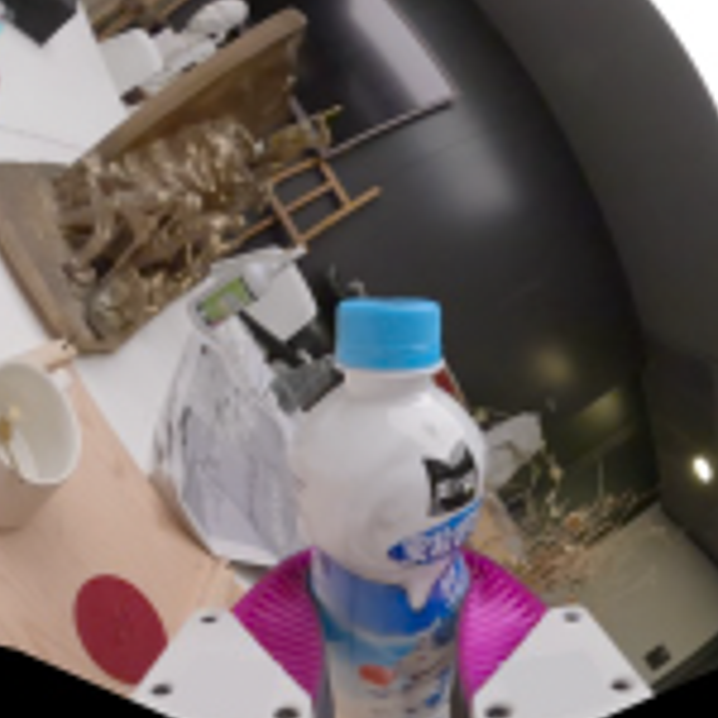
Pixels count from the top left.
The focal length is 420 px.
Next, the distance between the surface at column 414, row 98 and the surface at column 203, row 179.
214 centimetres

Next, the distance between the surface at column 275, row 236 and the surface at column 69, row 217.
203 centimetres

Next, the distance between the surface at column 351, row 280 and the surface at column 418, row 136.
97 centimetres

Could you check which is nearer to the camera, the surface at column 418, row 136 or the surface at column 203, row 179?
the surface at column 203, row 179

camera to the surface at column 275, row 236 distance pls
232 centimetres

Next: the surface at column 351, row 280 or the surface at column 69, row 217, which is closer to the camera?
the surface at column 69, row 217

